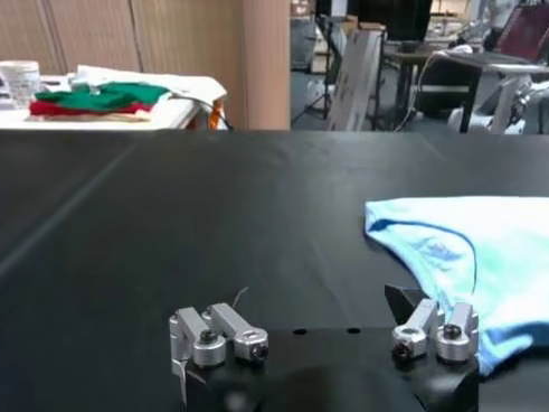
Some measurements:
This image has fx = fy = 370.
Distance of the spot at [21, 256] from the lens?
37.7 cm
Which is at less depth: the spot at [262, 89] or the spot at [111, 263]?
The spot at [111, 263]
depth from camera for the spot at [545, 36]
152.2 cm
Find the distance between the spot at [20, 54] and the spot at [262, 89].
118.7 cm
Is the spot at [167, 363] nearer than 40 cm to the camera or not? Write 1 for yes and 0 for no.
1
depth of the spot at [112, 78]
90.6 cm
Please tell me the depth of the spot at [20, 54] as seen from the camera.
187.9 cm
